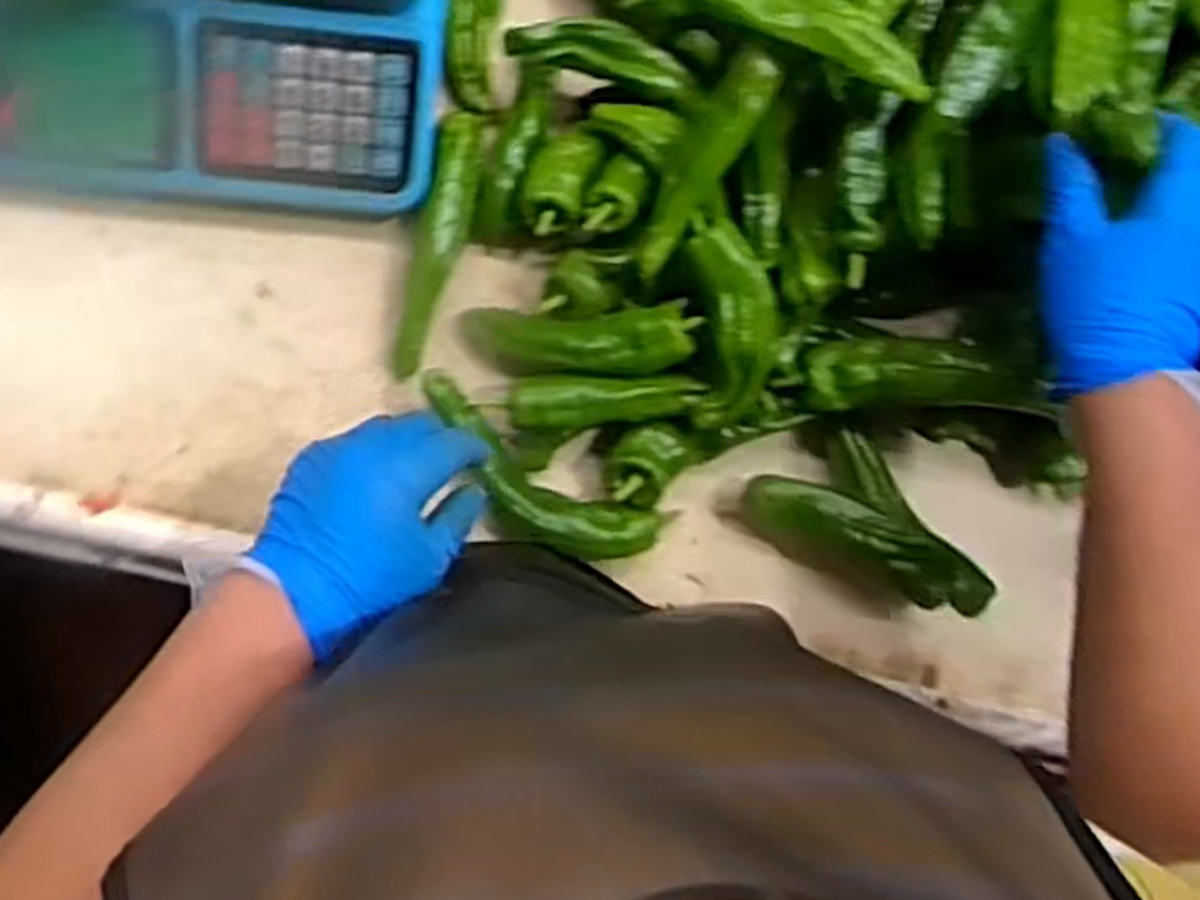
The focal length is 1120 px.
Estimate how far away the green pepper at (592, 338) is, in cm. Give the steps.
Endpoints: (467, 345), (694, 338)
Physical span ≈ 12.9 cm
Span in pixels = √((694 − 467)² + (345 − 338)²) = 227 px
Depth = focal length × physical span ÷ span in pixels = 1120 × 12.9 ÷ 227 = 63.6 cm
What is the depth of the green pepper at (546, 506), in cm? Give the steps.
Endpoints: (420, 387), (658, 536)
Physical span ≈ 16.4 cm
Span in pixels = √((658 − 420)² + (536 − 387)²) = 281 px
Depth = focal length × physical span ÷ span in pixels = 1120 × 16.4 ÷ 281 = 65.4 cm
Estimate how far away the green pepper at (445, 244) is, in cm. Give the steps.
Endpoints: (474, 113), (400, 379)
Physical span ≈ 16.2 cm
Span in pixels = √((474 − 400)² + (379 − 113)²) = 276 px
Depth = focal length × physical span ÷ span in pixels = 1120 × 16.2 ÷ 276 = 65.7 cm
